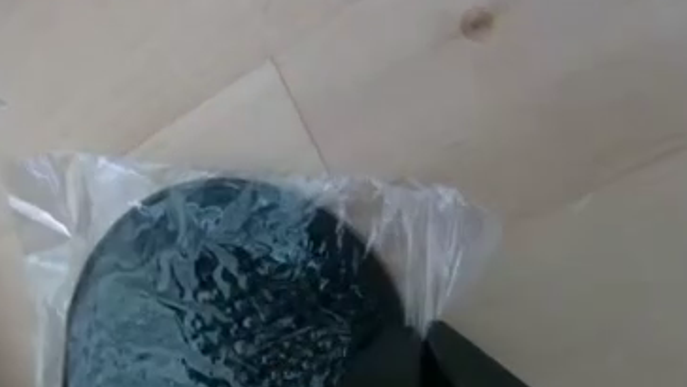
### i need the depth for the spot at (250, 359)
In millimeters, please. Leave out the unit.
112

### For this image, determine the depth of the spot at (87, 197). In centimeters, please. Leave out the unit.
13

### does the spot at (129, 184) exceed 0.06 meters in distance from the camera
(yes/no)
yes

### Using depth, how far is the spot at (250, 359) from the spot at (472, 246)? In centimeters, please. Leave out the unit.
5

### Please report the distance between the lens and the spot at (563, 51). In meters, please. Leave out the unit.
0.09

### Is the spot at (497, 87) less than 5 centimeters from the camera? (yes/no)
no

